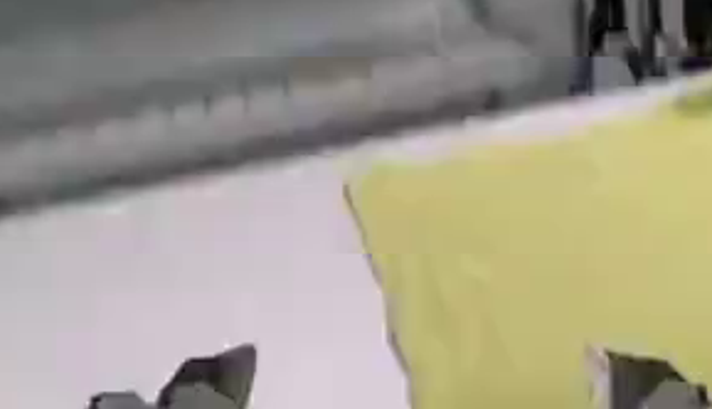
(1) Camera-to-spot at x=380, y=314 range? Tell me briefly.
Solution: 41.4 centimeters, roughly.
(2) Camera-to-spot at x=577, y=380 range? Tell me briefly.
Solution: 33.1 centimeters, roughly.
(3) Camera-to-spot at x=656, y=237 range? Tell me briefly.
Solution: 43.3 centimeters, roughly.
